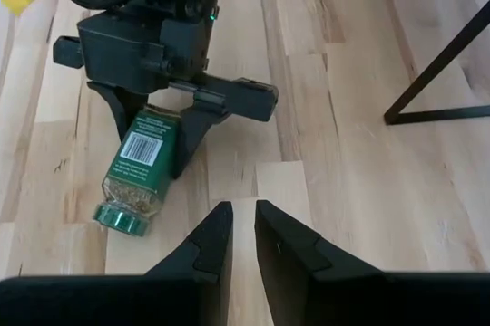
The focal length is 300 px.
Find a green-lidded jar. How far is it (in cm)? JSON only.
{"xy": [139, 177], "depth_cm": 23.0}
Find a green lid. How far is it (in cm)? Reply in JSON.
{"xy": [116, 217], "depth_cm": 23.0}
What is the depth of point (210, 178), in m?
0.272
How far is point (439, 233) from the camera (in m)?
0.245
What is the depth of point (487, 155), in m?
0.266
